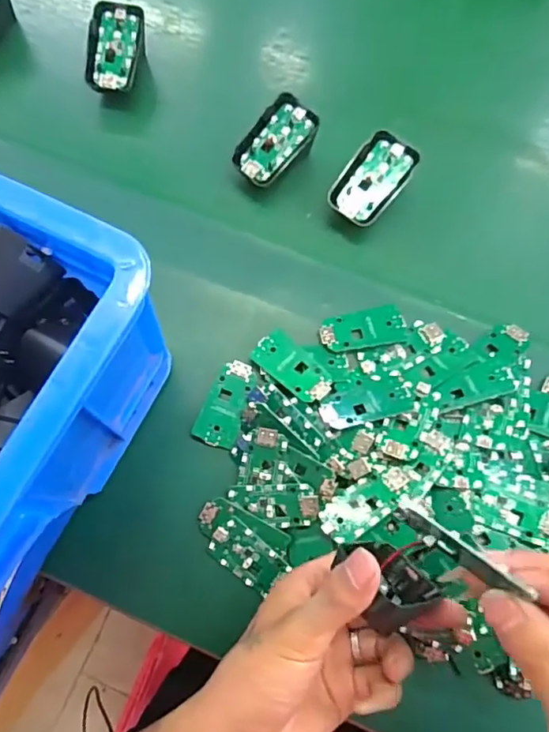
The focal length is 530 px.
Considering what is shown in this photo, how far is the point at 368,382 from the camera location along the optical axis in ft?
1.271

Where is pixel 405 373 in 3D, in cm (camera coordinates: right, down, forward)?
(9.5, 0.8, 39.4)

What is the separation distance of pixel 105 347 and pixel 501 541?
270 mm

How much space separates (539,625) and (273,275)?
30.6 centimetres

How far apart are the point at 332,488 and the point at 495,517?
0.344ft

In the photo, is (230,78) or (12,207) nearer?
(12,207)

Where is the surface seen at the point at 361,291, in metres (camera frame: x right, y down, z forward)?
(0.066, -0.055, 0.421)

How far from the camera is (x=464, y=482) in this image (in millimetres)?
347

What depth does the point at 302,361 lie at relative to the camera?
390 mm

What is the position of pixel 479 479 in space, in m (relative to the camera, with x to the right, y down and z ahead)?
(0.134, 0.077, 0.349)

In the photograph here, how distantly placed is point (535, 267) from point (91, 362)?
2.360 ft

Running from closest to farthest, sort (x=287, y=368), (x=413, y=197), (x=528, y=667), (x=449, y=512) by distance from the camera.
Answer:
(x=528, y=667)
(x=449, y=512)
(x=287, y=368)
(x=413, y=197)

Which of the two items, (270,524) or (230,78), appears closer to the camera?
(270,524)

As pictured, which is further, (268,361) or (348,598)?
(268,361)

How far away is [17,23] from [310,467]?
1.618 feet

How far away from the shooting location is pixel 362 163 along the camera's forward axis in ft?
1.424

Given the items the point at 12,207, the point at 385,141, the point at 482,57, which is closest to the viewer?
the point at 12,207

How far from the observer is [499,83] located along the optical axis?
0.681 meters

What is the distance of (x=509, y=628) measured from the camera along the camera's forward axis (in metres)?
0.217

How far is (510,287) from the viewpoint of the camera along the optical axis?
798 millimetres

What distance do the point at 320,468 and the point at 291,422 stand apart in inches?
1.52

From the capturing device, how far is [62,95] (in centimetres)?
55.0

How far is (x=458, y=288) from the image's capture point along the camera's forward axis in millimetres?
824
